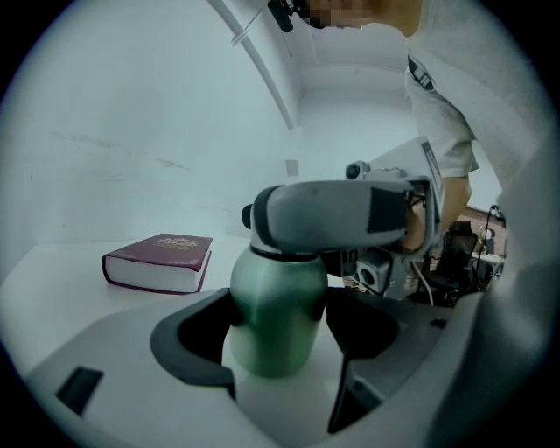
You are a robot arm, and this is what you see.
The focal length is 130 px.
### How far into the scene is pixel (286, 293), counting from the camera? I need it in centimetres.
about 7.8 cm

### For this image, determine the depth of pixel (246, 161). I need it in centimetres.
about 84.7 cm

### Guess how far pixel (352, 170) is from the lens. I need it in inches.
about 5.0 in

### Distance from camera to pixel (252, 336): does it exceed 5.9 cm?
yep

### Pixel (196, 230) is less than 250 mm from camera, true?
nope

